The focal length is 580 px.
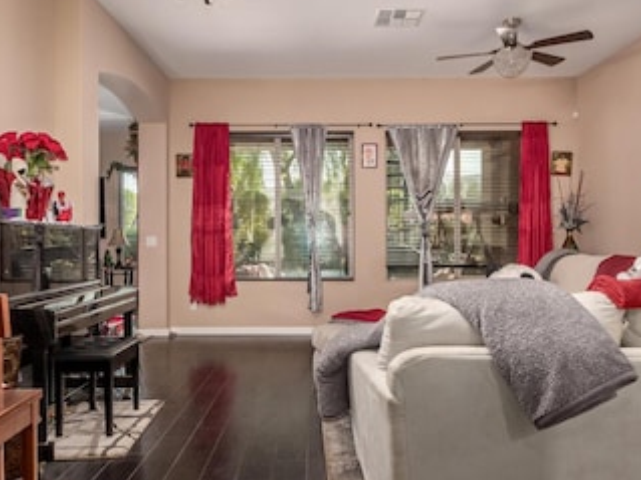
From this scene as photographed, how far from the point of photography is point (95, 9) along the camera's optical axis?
13.8 feet

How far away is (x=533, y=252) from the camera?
6547 millimetres

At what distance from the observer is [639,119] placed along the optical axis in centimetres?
539

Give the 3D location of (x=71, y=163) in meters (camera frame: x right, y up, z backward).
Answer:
(-1.72, 0.53, -3.93)

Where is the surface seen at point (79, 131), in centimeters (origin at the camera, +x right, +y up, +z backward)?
(-166, 75, -394)

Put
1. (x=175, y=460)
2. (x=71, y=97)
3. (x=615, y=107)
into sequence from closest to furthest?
(x=175, y=460) → (x=71, y=97) → (x=615, y=107)

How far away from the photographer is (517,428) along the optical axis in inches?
70.8

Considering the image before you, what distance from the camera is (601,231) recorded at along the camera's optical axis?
6202 mm

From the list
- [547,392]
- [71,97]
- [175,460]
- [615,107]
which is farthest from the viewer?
[615,107]

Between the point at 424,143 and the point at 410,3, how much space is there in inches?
88.6

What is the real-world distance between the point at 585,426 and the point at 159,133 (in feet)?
18.2

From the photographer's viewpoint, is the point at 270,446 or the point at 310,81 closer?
the point at 270,446

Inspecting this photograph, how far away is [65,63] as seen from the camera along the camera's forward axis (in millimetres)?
3960

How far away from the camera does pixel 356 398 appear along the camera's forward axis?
8.17 ft

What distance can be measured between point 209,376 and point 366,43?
3246 millimetres

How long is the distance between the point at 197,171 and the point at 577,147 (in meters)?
4.26

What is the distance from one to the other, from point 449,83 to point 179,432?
487cm

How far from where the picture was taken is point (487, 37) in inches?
203

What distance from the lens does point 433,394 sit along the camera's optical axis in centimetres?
179

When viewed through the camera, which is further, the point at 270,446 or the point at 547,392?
the point at 270,446

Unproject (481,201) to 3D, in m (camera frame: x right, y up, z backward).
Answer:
(1.85, 0.45, -6.74)

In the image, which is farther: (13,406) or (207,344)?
(207,344)

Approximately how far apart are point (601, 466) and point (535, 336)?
48cm
